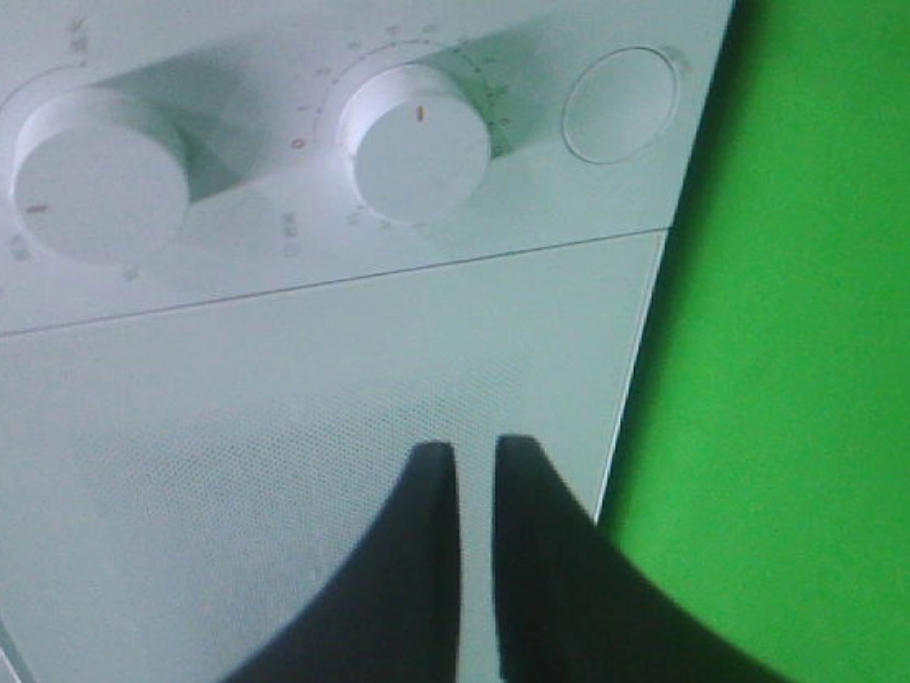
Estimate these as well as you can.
* **the button grasp width:** 0.034 metres
* **depth reading for the button:** 0.224 metres
